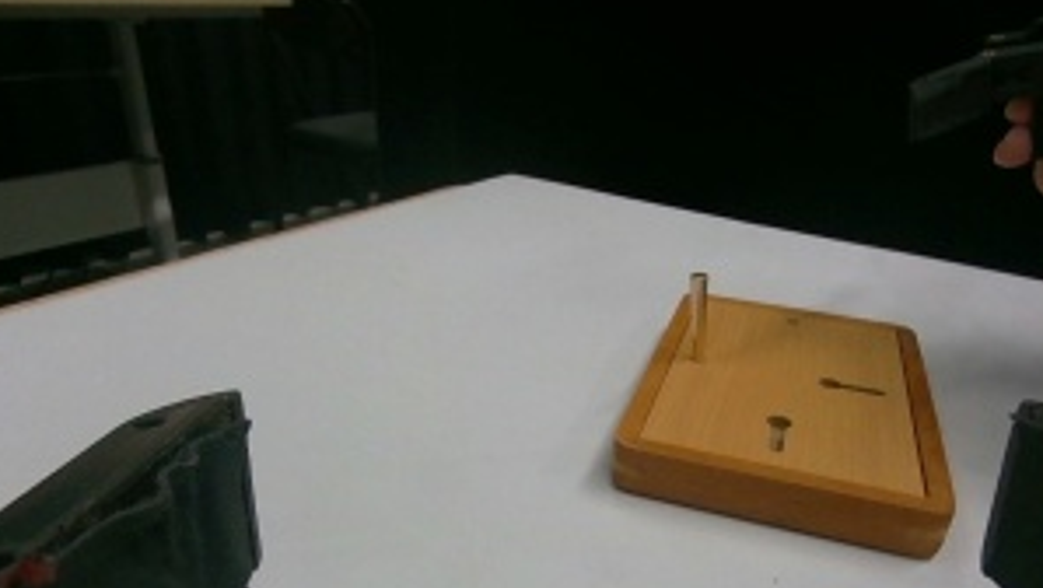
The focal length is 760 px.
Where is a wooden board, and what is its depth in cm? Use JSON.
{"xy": [778, 432], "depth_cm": 29.2}
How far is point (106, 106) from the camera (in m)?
2.073
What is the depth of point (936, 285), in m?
0.502
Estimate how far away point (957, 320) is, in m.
0.451
